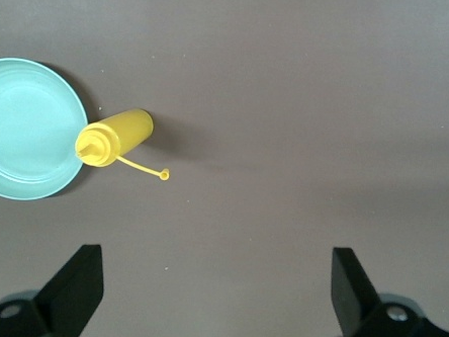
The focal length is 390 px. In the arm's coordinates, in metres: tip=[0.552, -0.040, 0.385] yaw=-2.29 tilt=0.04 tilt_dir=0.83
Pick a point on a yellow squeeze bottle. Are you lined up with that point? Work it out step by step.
Yellow squeeze bottle: at (118, 137)
Where the gripper would land: (245, 124)
Error right in the image ≈ -0.127 m
Error up in the image ≈ 0.008 m, ignoring height (the point only appears below the landing spot because of the viewpoint)
Image right, in the arm's axes = (cos(yaw), sin(yaw)) = (cos(-2.29), sin(-2.29)) = (-0.659, -0.752)
Image up, in the arm's axes = (-sin(yaw), cos(yaw)) = (0.752, -0.659)
Move = error right · image right + error up · image up = -0.127 · (-0.659, -0.752) + 0.008 · (0.752, -0.659) = (0.090, 0.090) m
Target = tip + move = (0.552, -0.040) + (0.090, 0.090) = (0.642, 0.050) m
Length of the move = √(0.090² + 0.090²) = 0.127 m
Lined up (within 0.02 m)? 0.127 ≥ 0.02, so no
